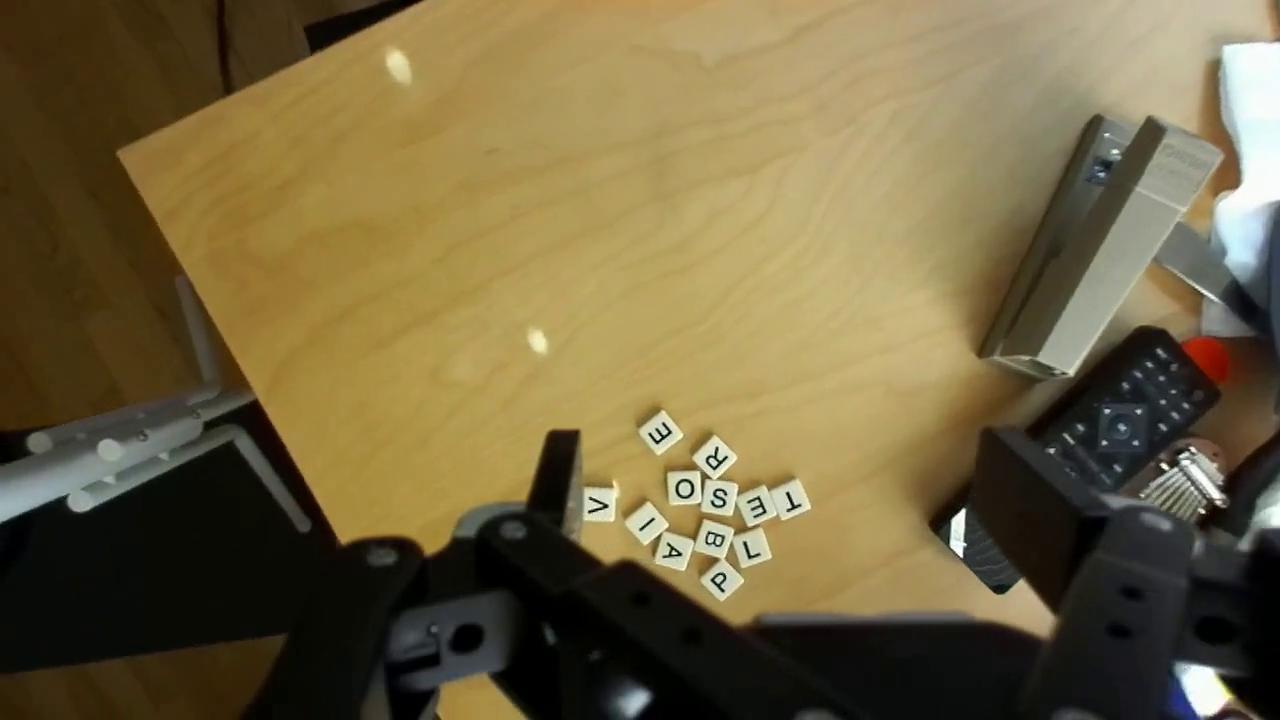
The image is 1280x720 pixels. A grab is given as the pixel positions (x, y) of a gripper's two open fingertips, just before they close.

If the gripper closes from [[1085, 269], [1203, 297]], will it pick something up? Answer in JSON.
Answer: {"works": false, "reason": "finger_hits_object"}

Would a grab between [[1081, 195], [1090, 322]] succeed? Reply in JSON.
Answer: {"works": false, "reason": "finger_hits_object"}

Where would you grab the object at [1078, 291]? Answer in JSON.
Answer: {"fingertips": [[1033, 213], [1159, 268]]}

